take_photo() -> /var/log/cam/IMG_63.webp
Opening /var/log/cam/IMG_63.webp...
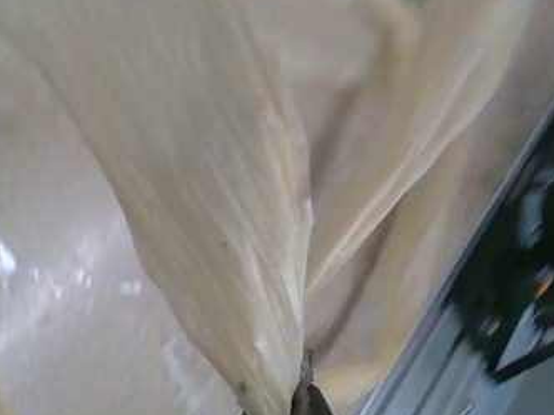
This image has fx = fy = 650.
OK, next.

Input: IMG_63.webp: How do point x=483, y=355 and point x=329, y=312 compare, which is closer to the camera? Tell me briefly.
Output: point x=329, y=312
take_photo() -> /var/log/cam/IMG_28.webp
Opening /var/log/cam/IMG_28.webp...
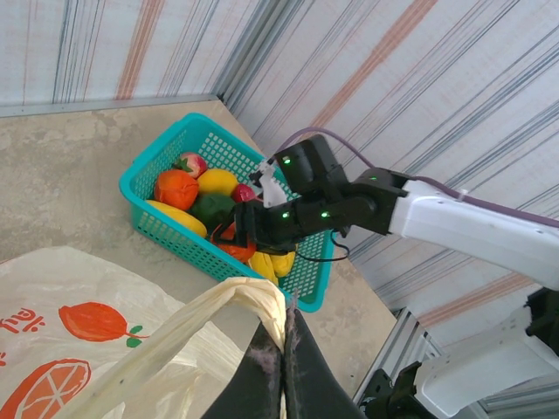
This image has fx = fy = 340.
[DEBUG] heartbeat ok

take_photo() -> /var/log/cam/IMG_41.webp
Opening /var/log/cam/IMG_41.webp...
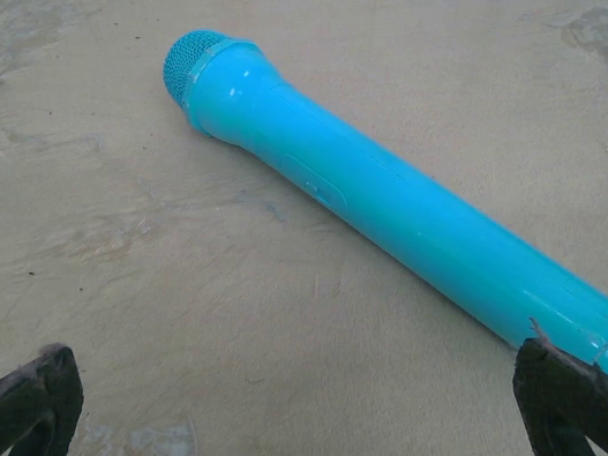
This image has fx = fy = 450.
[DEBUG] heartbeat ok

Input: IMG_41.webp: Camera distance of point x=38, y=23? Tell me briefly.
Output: About 12.3 inches.
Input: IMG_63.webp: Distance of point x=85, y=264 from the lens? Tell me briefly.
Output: About 8.0 inches.
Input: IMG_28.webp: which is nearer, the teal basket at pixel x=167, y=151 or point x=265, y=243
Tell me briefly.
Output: Point x=265, y=243 is nearer the lens.
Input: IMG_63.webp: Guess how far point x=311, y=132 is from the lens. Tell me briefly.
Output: About 10.8 inches.
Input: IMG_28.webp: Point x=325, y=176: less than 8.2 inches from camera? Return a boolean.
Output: false
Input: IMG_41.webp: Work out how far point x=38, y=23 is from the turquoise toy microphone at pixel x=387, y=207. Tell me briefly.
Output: Estimated: 11.8 inches.
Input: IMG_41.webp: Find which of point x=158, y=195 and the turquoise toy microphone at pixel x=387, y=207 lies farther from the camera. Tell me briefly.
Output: It would be point x=158, y=195.
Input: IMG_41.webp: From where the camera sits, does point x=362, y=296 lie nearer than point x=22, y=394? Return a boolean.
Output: false
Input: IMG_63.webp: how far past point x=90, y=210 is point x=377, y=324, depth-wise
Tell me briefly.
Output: Around 4.7 inches, I think.
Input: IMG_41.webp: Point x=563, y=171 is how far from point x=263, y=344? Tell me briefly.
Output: Straight line: 6.3 inches.
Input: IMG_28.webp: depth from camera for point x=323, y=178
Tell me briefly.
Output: Approximately 17.2 inches.
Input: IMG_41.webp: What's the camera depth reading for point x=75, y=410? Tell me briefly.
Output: It's roughly 3.7 inches from the lens.
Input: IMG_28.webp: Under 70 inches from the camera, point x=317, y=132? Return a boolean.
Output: true
